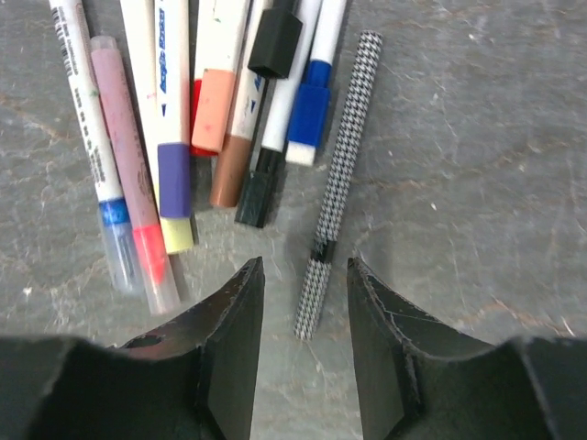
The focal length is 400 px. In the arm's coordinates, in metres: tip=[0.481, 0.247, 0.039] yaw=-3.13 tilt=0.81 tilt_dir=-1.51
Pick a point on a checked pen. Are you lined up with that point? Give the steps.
Checked pen: pixel (340, 137)
Where the gripper would land if lowered straight down: (308, 257)
Error right in the picture ≈ 0.013 m
Error up in the picture ≈ 0.049 m
Picture right, in the arm's axes = (cos(yaw), sin(yaw)) = (cos(-3.13), sin(-3.13)) = (-1.000, -0.012)
Picture up, in the arm's axes = (-sin(yaw), cos(yaw)) = (0.012, -1.000)
Move = error right × picture right + error up × picture up = 0.013 × (-1.000, -0.012) + 0.049 × (0.012, -1.000) = (-0.012, -0.049) m
Goal = tip + move = (0.481, 0.247) + (-0.012, -0.049) = (0.469, 0.198) m
Distance to move = √((-0.012)² + (-0.049)²) = 0.050 m
Lined up (within 0.02 m)? 0.050 ≥ 0.02, so no
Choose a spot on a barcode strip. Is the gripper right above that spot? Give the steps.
Barcode strip: pixel (68, 41)
Where the gripper would land if lowered straight down: (308, 257)
Error right in the picture ≈ -0.098 m
Error up in the picture ≈ 0.088 m
Picture right, in the arm's axes = (cos(yaw), sin(yaw)) = (cos(-3.13), sin(-3.13)) = (-1.000, -0.012)
Picture up, in the arm's axes = (-sin(yaw), cos(yaw)) = (0.012, -1.000)
Move = error right × picture right + error up × picture up = -0.098 × (-1.000, -0.012) + 0.088 × (0.012, -1.000) = (0.099, -0.087) m
Goal = tip + move = (0.481, 0.247) + (0.099, -0.087) = (0.580, 0.160) m
Distance to move = √(0.099² + (-0.087)²) = 0.132 m
Lined up (within 0.02 m)? 0.132 ≥ 0.02, so no
